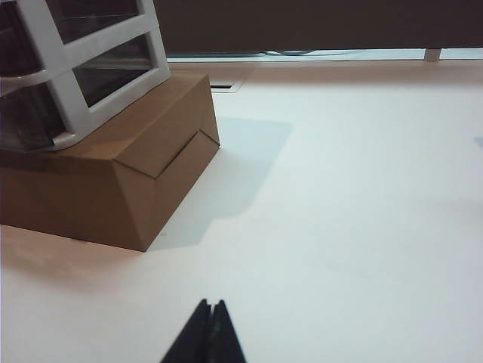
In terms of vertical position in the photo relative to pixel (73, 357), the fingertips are further up.
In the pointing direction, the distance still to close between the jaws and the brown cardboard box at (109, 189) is 14.9 cm.
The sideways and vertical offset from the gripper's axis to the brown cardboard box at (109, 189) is 9.5 cm to the left and 5.7 cm down.
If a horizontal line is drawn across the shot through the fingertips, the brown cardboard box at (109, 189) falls above it.
